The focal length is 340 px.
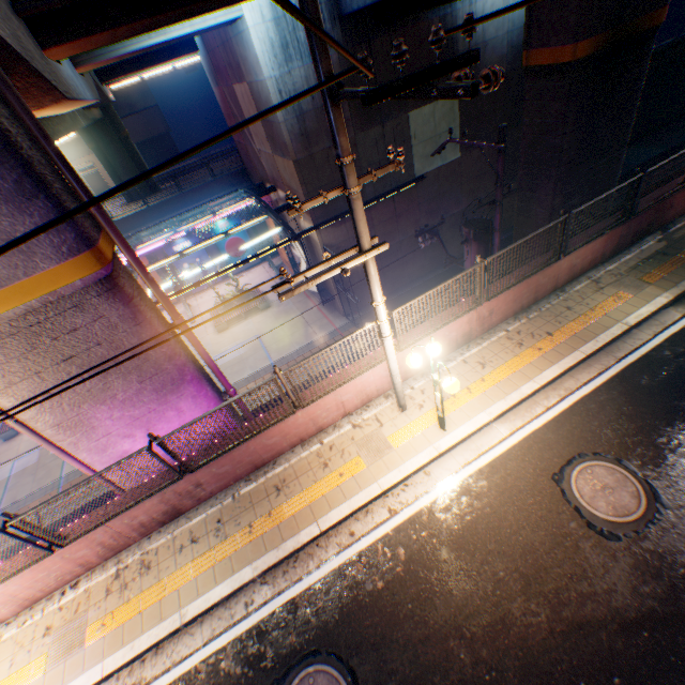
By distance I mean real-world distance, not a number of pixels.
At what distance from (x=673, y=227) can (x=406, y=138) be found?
11.6 metres

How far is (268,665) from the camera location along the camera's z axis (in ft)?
17.7

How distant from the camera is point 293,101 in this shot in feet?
7.48

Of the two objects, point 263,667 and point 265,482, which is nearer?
point 263,667

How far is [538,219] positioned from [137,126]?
142 feet

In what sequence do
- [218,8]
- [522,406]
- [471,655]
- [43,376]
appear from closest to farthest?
[471,655] → [43,376] → [522,406] → [218,8]

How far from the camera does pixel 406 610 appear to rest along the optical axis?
5.45 meters

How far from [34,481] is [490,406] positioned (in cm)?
2244

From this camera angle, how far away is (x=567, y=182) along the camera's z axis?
9.84 metres

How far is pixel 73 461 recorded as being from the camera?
784 cm

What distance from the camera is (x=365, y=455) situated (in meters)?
7.34

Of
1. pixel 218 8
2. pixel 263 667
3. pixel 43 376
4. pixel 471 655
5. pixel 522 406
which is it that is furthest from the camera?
pixel 218 8

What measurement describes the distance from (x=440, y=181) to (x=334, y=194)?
16953 mm

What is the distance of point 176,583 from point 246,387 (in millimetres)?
12643

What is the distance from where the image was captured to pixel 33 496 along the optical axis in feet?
55.8

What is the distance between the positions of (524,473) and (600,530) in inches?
51.5

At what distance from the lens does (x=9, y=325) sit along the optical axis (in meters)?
5.62

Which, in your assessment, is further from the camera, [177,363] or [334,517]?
[177,363]

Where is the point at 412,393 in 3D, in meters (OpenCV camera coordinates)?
(1.68, 1.22, 8.20)

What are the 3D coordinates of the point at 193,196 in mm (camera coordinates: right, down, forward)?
(-10715, -10484, 24578)

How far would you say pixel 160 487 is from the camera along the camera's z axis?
6.67 meters

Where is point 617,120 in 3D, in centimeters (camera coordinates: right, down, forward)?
(756, -612, 944)

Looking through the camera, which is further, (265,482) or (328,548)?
(265,482)
